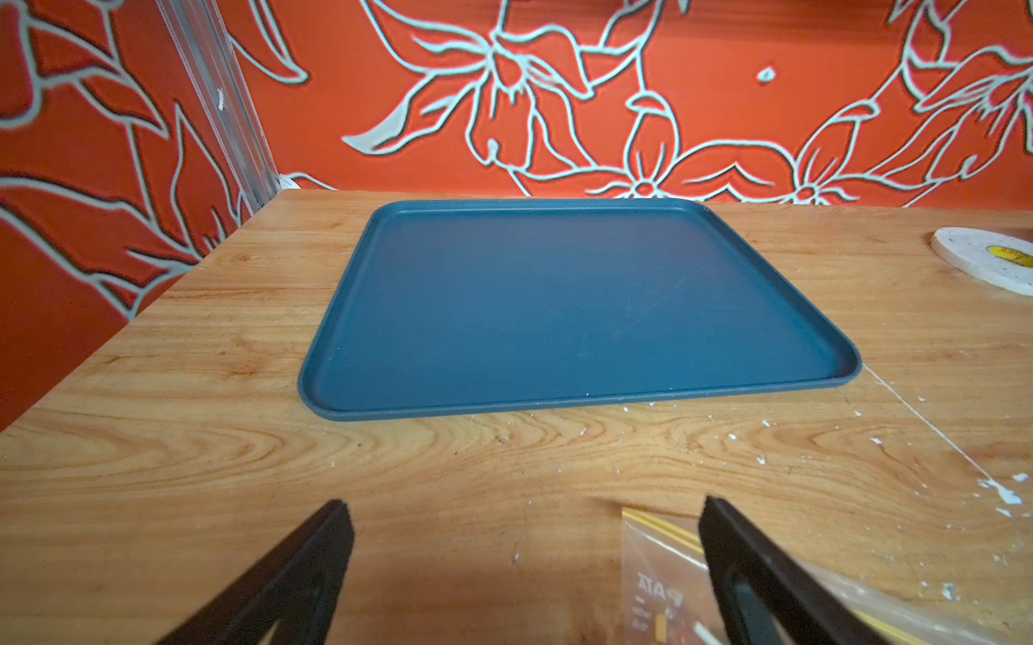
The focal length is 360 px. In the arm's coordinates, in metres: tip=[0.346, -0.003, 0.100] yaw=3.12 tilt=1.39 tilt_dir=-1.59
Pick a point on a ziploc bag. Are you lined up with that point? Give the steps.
Ziploc bag: at (672, 614)
Going straight down, the gripper lands at: (517, 625)
Gap right in the picture ~ 0.066 m
Gap up in the picture ~ 0.004 m
Picture right, in the arm's axes = (cos(yaw), sin(yaw)) = (cos(3.12), sin(3.12)) = (-1.000, 0.022)
Picture up, in the arm's axes = (-sin(yaw), cos(yaw)) = (-0.022, -1.000)
Move = gap right * picture right + gap up * picture up = 0.066 * (-1.000, 0.022) + 0.004 * (-0.022, -1.000) = (-0.066, -0.003) m
Target = tip + move = (0.346, -0.003) + (-0.066, -0.003) = (0.280, -0.006) m
Distance to move = sqrt((-0.066)**2 + (-0.003)**2) = 0.066 m
Lined up (within 0.02 m)? 0.066 >= 0.02, so no
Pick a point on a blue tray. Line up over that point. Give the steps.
Blue tray: at (522, 303)
Going straight down, the gripper lands at: (517, 625)
Gap right in the picture ~ 0.001 m
Gap up in the picture ~ 0.201 m
Picture right, in the arm's axes = (cos(yaw), sin(yaw)) = (cos(3.12), sin(3.12)) = (-1.000, 0.022)
Picture up, in the arm's axes = (-sin(yaw), cos(yaw)) = (-0.022, -1.000)
Move = gap right * picture right + gap up * picture up = 0.001 * (-1.000, 0.022) + 0.201 * (-0.022, -1.000) = (-0.005, -0.201) m
Target = tip + move = (0.346, -0.003) + (-0.005, -0.201) = (0.341, -0.204) m
Distance to move = sqrt((-0.005)**2 + (-0.201)**2) = 0.201 m
Lined up already (within 0.02 m)? 0.201 >= 0.02, so no
